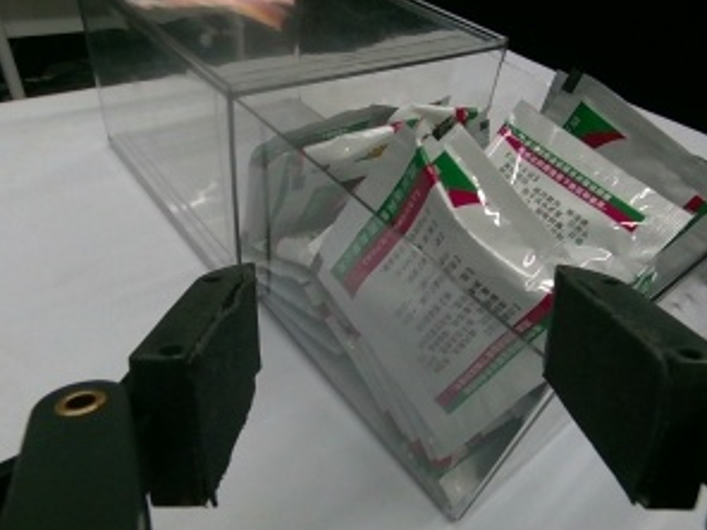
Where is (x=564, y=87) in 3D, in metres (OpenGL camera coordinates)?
(0.087, 0.073, -0.214)

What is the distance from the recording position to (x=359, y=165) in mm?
215

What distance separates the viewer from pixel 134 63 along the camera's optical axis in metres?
0.253

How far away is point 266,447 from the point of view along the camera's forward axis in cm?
20.2

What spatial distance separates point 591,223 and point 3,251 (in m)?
0.276

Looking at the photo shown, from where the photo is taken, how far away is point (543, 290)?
0.440ft

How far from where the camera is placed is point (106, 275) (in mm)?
262

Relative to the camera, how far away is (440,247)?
146 millimetres

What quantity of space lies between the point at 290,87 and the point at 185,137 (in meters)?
0.065

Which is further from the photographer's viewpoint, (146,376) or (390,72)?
(390,72)

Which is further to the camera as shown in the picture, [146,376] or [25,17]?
[25,17]

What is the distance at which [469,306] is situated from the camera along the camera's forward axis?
0.441 ft

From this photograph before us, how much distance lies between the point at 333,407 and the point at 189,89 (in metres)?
0.143

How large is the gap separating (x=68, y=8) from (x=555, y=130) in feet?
5.838

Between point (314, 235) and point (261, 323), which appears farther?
point (261, 323)

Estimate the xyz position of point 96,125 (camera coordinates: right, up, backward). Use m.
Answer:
(-0.184, 0.100, -0.371)

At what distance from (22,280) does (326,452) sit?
0.172 metres

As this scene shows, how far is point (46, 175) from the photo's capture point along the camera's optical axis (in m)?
0.319

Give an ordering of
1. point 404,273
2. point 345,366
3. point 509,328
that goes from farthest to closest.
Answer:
point 345,366
point 404,273
point 509,328

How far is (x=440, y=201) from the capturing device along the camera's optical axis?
143mm

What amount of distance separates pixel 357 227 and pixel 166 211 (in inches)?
6.81

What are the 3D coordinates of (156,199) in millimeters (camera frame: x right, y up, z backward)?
(-115, 38, -303)

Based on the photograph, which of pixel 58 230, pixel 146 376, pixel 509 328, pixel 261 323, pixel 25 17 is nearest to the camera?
pixel 146 376
